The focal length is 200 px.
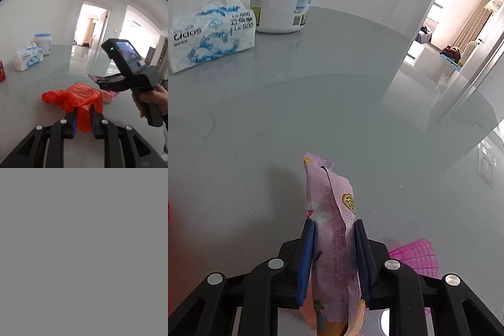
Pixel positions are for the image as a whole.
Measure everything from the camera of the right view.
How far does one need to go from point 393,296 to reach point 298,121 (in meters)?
0.204

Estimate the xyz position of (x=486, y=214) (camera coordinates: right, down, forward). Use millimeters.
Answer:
(233, 67, 234)

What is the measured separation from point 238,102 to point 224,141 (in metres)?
0.066

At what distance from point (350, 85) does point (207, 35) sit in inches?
10.06

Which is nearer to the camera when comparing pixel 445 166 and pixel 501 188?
pixel 445 166

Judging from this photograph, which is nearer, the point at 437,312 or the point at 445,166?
the point at 437,312

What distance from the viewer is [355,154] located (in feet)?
0.721

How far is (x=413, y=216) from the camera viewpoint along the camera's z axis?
0.643 ft

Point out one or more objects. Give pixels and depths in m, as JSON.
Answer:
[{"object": "pink snack wrapper", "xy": [332, 219], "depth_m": 0.113}]

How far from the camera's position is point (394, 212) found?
0.192 m

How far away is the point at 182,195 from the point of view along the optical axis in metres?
0.141

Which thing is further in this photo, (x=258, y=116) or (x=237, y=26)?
(x=237, y=26)

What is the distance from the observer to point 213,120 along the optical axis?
196 millimetres

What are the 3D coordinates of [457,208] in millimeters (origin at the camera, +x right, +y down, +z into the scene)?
(159, 51, 221)

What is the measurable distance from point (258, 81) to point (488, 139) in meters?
0.498

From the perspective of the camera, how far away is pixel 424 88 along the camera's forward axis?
15.29 inches

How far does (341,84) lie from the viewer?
0.971ft

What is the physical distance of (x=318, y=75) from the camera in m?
0.294
